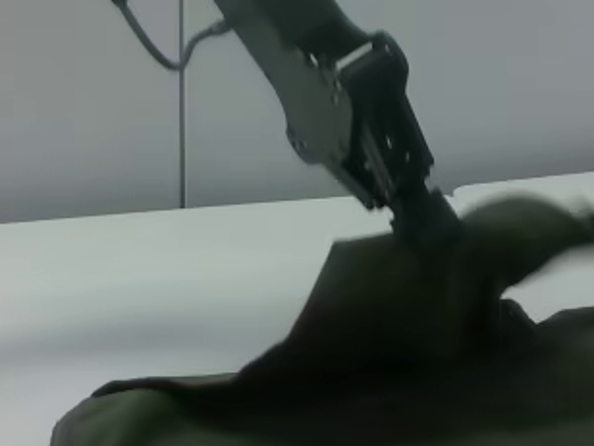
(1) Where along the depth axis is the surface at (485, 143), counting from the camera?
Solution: 0.983 metres
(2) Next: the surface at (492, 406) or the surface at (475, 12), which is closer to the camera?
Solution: The surface at (492, 406)
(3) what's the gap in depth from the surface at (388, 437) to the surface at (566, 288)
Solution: 0.220 metres
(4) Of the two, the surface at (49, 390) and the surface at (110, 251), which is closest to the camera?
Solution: The surface at (49, 390)
